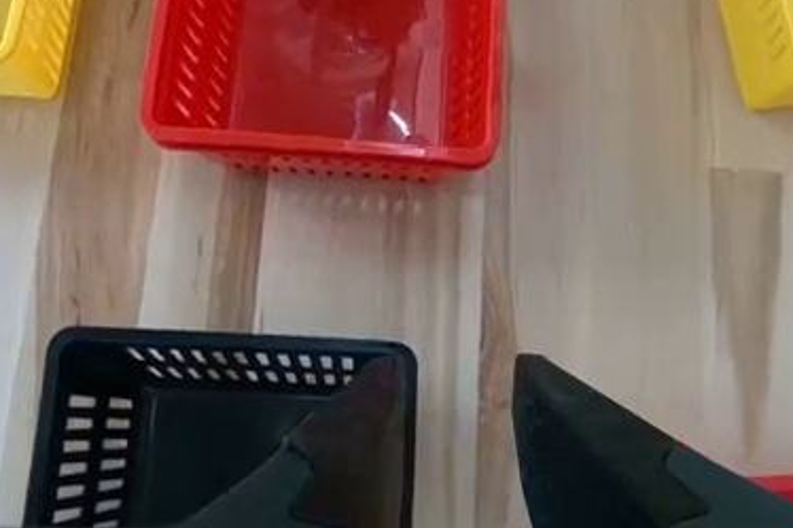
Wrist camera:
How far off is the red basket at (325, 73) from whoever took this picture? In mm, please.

~291 millimetres.

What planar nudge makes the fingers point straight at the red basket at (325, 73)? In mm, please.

Left: 44 millimetres, then up: 35 millimetres.

